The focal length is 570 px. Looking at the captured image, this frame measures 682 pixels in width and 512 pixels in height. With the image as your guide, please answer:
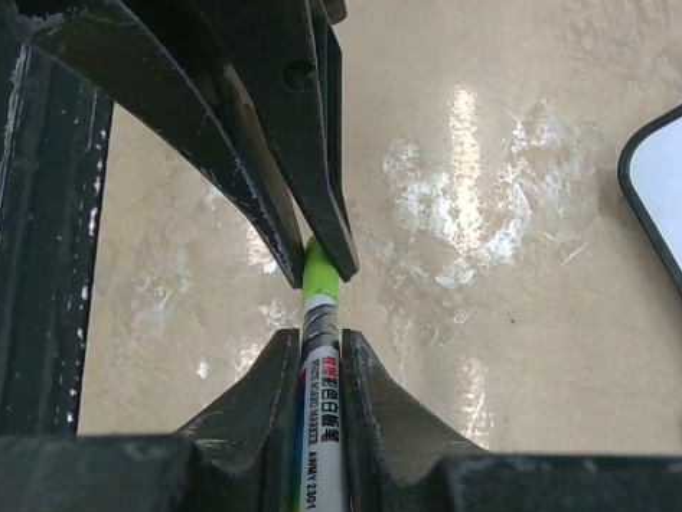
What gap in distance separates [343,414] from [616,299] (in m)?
0.242

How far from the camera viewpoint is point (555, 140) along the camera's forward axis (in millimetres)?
333

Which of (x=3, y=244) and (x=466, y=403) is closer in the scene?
(x=466, y=403)

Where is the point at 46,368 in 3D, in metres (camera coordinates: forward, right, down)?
(0.318, -0.169, 0.065)

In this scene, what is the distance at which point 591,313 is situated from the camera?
12.06 inches

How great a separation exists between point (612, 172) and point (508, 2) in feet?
0.413

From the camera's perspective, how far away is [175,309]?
1.068 ft

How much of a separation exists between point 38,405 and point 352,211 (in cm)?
21.1

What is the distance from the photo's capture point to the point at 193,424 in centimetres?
8.4

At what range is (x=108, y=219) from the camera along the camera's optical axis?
34.3 cm

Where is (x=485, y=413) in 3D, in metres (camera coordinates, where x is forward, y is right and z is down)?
(0.297, 0.076, 0.083)

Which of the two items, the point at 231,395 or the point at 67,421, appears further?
the point at 67,421

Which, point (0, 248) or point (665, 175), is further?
point (0, 248)

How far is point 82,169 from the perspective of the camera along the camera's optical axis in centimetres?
35.0

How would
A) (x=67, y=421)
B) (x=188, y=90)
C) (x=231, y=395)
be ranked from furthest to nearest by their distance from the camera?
1. (x=67, y=421)
2. (x=188, y=90)
3. (x=231, y=395)

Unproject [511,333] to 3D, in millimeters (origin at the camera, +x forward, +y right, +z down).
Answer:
(307, 92, 42)

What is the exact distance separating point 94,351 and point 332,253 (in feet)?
0.687

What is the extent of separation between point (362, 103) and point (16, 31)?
26.4 centimetres

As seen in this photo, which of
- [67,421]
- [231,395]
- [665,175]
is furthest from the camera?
[67,421]

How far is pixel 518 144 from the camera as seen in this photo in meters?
0.334

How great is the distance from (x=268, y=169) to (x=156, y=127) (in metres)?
0.039

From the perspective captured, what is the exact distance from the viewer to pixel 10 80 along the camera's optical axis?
365mm

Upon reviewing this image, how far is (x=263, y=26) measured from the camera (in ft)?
0.379
